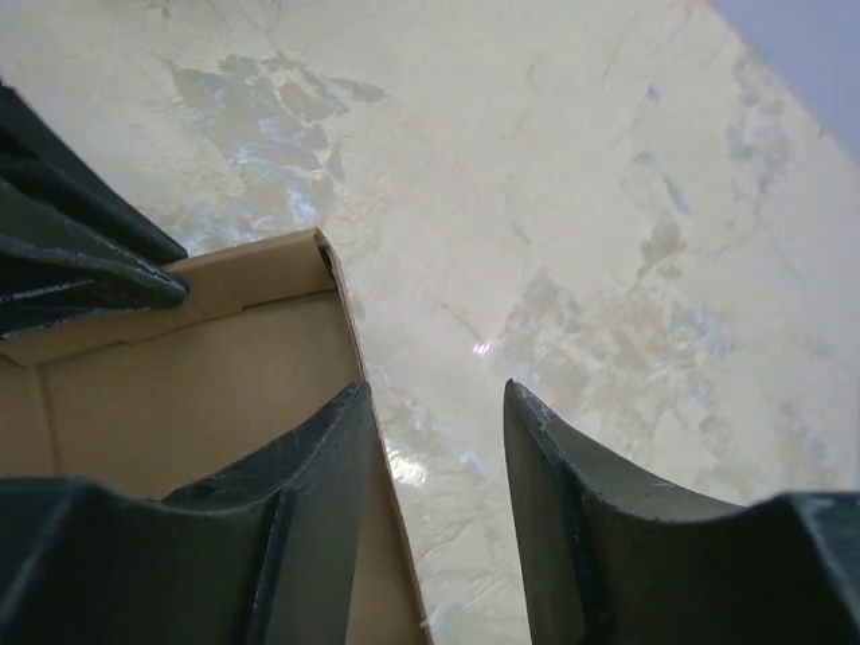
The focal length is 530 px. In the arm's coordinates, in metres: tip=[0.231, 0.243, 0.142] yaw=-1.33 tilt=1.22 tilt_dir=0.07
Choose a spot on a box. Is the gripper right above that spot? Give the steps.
Box: pixel (136, 402)
Going straight down, the gripper lands at: (324, 438)
Offset right in the image ≈ -0.083 m
Offset up in the image ≈ 0.007 m
Image right, in the arm's axes = (cos(yaw), sin(yaw)) = (cos(-1.33), sin(-1.33)) = (0.238, -0.971)
Image up, in the arm's axes = (-sin(yaw), cos(yaw)) = (0.971, 0.238)
Move = offset right · image right + offset up · image up = -0.083 · (0.238, -0.971) + 0.007 · (0.971, 0.238) = (-0.013, 0.082) m
Target = tip + move = (0.231, 0.243) + (-0.013, 0.082) = (0.218, 0.325) m
Distance to move = √((-0.013)² + 0.082²) = 0.083 m
Lined up (within 0.02 m)? 0.083 ≥ 0.02, so no
